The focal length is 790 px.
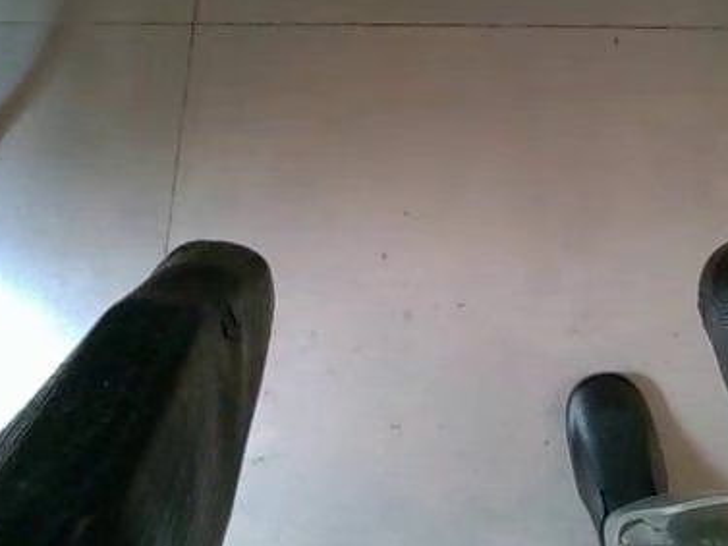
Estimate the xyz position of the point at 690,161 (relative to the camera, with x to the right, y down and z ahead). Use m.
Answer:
(0.265, -0.091, 0.613)

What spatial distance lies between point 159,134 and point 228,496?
25.99 inches

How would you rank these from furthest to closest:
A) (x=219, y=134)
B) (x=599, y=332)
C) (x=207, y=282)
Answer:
(x=219, y=134)
(x=599, y=332)
(x=207, y=282)

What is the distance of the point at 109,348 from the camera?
72 mm

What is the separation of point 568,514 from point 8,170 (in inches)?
22.45

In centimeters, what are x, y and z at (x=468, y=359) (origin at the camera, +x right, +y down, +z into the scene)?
(8.5, 7.1, 63.8)

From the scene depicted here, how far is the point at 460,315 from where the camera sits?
2.106ft

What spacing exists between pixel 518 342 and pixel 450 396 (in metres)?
0.07

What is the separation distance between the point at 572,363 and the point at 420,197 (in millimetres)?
185

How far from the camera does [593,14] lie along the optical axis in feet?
2.10

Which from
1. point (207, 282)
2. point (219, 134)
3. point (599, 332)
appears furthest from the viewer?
point (219, 134)

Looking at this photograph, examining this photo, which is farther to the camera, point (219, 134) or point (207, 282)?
point (219, 134)

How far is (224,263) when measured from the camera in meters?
0.09

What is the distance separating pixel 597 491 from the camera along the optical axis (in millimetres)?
557

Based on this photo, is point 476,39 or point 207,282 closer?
point 207,282

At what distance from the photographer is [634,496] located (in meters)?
0.54

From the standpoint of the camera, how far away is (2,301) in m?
0.72

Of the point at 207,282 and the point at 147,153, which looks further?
the point at 147,153

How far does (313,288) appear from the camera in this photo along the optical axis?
670mm

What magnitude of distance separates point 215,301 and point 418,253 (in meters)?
0.57

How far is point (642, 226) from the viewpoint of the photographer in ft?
2.02

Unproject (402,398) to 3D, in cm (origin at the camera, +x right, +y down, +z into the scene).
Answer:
(3.2, 10.2, 64.6)

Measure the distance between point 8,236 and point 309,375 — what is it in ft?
0.99
